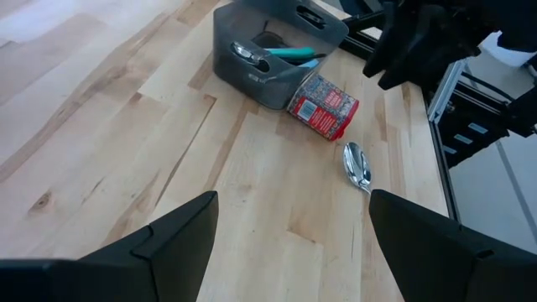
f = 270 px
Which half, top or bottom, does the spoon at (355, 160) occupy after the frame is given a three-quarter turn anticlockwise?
bottom

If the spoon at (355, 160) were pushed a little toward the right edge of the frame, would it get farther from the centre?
yes

